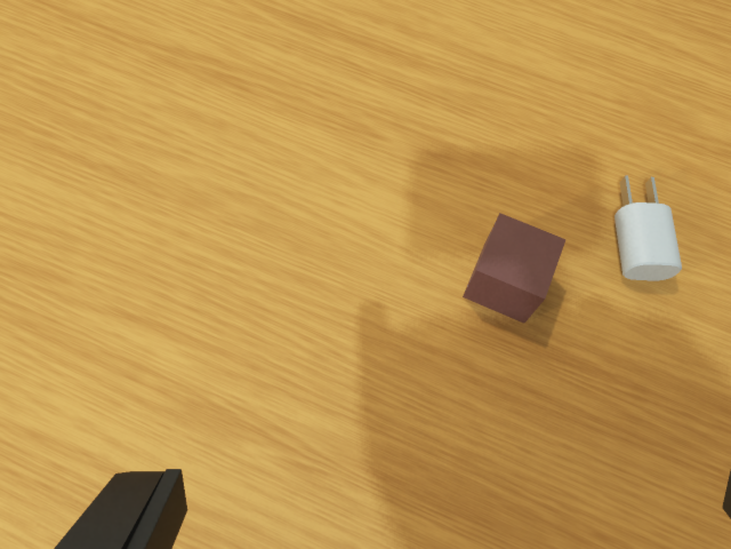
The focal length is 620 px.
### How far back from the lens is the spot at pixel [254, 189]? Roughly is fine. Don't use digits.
Twelve inches

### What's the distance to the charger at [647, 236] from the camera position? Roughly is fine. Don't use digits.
Eleven inches

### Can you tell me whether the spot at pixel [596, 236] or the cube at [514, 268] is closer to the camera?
The cube at [514, 268]

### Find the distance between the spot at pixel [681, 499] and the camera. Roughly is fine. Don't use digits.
Ten inches

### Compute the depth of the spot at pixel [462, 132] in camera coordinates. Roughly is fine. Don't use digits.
Thirteen inches

